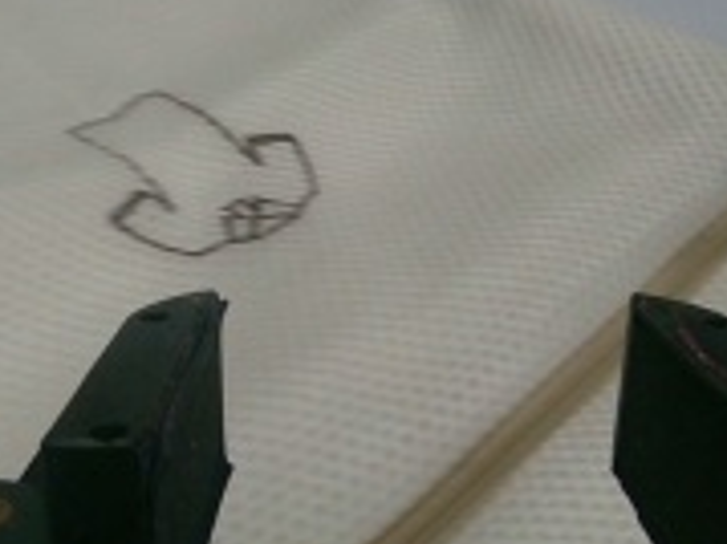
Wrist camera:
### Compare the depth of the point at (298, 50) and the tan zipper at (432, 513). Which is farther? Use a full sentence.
Of the pair the point at (298, 50) and the tan zipper at (432, 513), the one farther out is the point at (298, 50).

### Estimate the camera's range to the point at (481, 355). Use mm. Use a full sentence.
The image puts the point at (481, 355) at a depth of 207 millimeters.

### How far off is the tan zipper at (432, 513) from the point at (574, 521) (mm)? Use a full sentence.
The estimated distance from the tan zipper at (432, 513) to the point at (574, 521) is 30 millimeters.

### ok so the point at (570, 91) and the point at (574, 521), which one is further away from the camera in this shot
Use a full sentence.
When the point at (570, 91) and the point at (574, 521) are compared by camera distance, the farther is the point at (570, 91).

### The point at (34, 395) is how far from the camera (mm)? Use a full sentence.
The image puts the point at (34, 395) at a depth of 187 millimeters.

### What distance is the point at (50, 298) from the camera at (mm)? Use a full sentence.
Measured from the camera, the point at (50, 298) is 204 millimeters away.

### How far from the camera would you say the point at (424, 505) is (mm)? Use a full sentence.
The camera's distance to the point at (424, 505) comes out to 181 millimeters.

